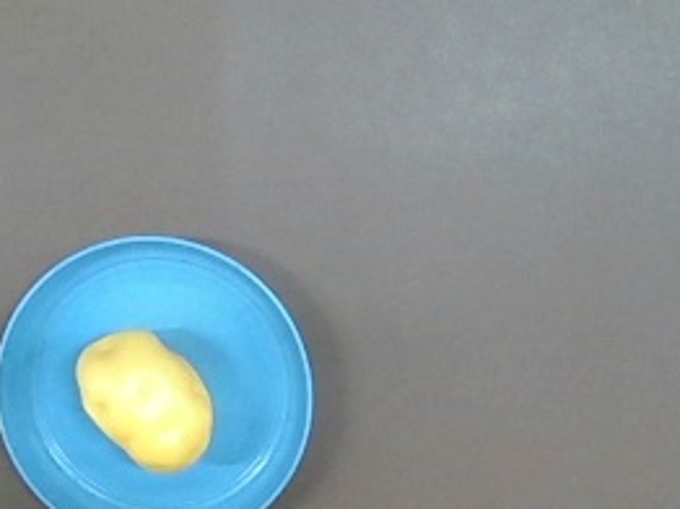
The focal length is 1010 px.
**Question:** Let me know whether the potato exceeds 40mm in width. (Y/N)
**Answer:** Y

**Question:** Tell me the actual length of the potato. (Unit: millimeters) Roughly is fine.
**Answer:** 91

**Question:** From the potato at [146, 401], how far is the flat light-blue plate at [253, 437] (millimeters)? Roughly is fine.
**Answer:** 83

